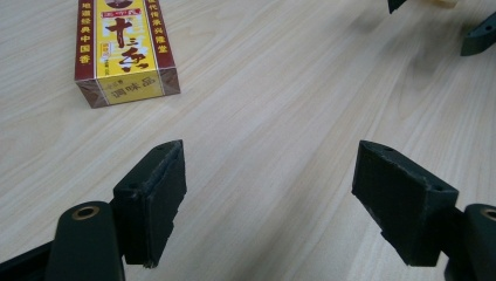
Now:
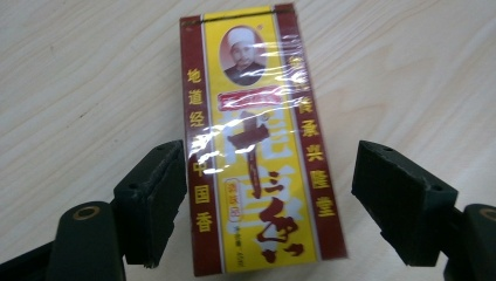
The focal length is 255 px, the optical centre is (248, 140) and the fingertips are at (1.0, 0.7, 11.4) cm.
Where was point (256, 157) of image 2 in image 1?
[123, 32]
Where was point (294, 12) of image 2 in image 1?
out of view
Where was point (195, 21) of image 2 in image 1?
out of view
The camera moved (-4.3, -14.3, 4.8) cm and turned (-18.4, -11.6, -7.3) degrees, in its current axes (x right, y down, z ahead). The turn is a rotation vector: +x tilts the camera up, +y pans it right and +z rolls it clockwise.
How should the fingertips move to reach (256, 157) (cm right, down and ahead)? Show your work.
In image 1: (123, 32)
Lens distortion: small
Corrected for the turn = (123, 32) rotated by (18.4, 11.6, 7.3) degrees = (184, -85)
Parallax in y = -85 - 157 = -242 px
Pixels from centre = -85 - 140 = -225 px
Depth = (focal length · move down - pixels from centre · move ahead) / parallax = (255 · (-14.3) - (-225) · 4.8) / (-242) = (-3646.5 - (-1080)) / (-242) = -2566.5 / (-242) = 10.6 cm
Right of the camera = (x - centre x) · depth / focal length = (256 - 248) · 10.6 / 255 = 0.3 cm
Down from the camera = (y - centre y) · depth / focal length = (157 - 140) · 10.6 / 255 = 0.7 cm
Offset = (right, down, depth) - fingertips = (0.3, 0.7, 10.6) - (1.0, 0.7, 11.4) = (-0.7, 0.0, -0.8) cm
Between the fingers? yes
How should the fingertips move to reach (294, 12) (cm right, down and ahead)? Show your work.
In image 1: out of view, so can't triangulate
Estimated depth ≈ 12.6 cm
Right of the camera = (x - centre x) · depth / focal length = (294 - 248) · 12.6 / 255 = 2.3 cm
Down from the camera = (y - centre y) · depth / focal length = (12 - 140) · 12.6 / 255 = -6.3 cm
Offset = (right, down, depth) - fingertips = (2.3, -6.3, 12.6) - (1.0, 0.7, 11.4) = (1.3, -7.0, 1.2) cm
Between the fingers? no
